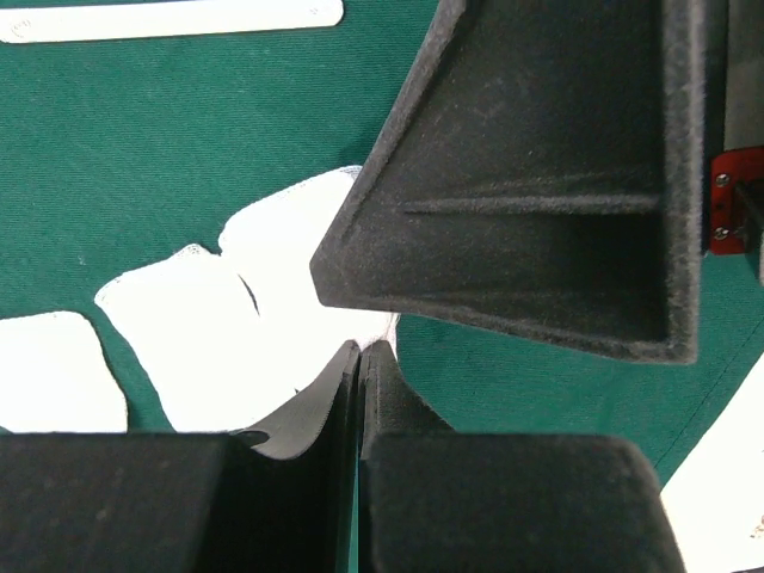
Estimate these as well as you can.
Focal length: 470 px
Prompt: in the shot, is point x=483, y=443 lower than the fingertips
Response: Yes.

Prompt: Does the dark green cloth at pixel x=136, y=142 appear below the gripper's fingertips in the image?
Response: No.

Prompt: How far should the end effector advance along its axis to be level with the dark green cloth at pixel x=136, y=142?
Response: 2.0 inches.

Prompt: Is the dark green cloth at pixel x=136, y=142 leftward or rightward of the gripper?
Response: Left.

